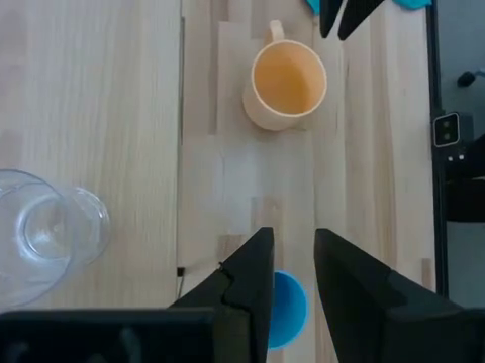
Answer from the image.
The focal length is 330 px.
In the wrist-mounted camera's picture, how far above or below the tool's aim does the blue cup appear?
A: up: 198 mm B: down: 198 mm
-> B
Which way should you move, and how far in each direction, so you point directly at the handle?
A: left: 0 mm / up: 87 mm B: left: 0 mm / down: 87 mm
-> A
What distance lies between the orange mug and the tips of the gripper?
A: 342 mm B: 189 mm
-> A
